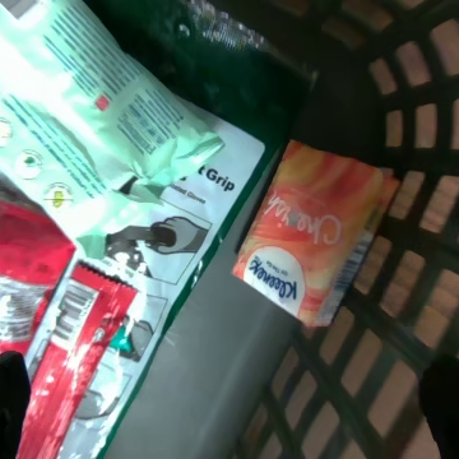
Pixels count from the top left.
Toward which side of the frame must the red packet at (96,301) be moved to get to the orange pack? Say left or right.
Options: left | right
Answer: right
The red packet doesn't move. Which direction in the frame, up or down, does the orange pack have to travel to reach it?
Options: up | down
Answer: down
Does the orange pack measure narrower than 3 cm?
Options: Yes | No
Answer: No
